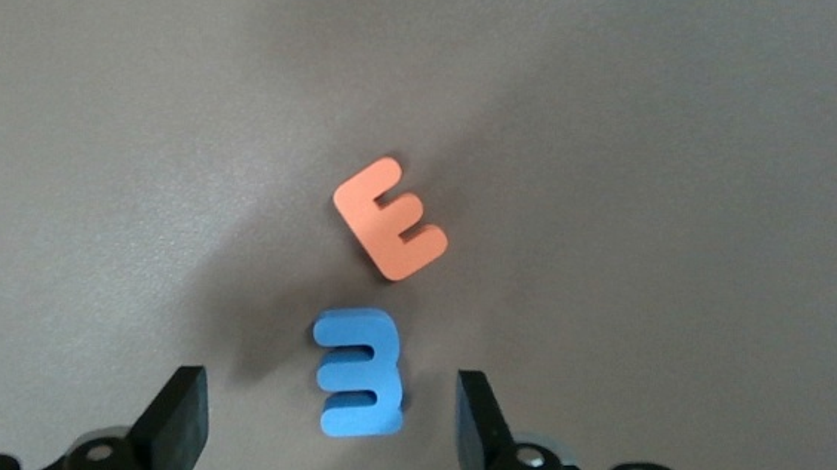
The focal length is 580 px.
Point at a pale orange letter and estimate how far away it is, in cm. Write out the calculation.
Location: (399, 252)
Endpoints: (359, 173), (422, 267)
Size in pixels = √((422 − 359)² + (267 − 173)²) = 113 px
Actual size ≈ 3.2 cm
Depth = focal length × actual size / size in pixels = 580 × 3.2 / 113 = 16.4 cm
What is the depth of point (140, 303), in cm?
17.1
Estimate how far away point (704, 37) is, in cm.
16.0
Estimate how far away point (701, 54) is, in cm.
16.0
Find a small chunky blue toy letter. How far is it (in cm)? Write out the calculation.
Location: (356, 371)
Endpoints: (355, 308), (361, 434)
Size in pixels = √((361 − 355)² + (434 − 308)²) = 126 px
Actual size ≈ 3.8 cm
Depth = focal length × actual size / size in pixels = 580 × 3.8 / 126 = 17.5 cm
